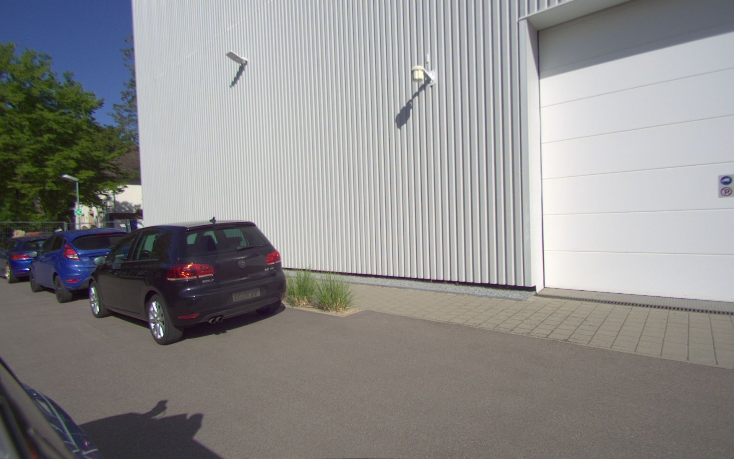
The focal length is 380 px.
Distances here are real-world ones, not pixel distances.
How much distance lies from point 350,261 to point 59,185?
32.0 meters

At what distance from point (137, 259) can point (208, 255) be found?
125 cm

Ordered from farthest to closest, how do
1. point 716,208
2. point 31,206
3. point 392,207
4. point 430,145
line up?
point 31,206
point 392,207
point 430,145
point 716,208

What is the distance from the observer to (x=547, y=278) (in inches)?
260

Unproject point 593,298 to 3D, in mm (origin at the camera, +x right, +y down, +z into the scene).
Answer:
(3766, 1101, 6183)

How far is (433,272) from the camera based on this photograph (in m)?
7.33

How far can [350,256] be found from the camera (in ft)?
28.6

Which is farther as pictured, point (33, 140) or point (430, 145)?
point (33, 140)

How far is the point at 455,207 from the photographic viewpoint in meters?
7.01

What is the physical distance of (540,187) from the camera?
655cm

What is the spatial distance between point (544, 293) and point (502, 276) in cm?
71

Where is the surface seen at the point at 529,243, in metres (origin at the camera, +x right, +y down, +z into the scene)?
(2.72, 0.23, 6.16)

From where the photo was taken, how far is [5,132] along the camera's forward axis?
27592mm

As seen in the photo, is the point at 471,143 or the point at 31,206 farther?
the point at 31,206

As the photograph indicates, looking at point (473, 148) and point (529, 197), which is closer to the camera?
point (529, 197)

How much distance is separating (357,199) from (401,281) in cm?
205

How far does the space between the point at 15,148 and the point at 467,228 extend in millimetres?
33131

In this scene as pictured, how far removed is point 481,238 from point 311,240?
14.5 ft

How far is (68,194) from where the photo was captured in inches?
1103

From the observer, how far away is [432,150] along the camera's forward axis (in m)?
7.27

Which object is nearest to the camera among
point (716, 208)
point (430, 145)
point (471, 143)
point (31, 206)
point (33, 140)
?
point (716, 208)

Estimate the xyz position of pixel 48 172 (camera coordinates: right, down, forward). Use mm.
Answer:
(-20531, -3561, 25035)

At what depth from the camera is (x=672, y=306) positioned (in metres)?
5.47
